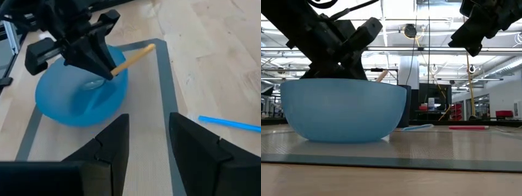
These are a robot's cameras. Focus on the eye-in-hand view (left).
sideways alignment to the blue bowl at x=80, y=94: left: 4.4 in
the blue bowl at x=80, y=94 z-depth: 16.1 in
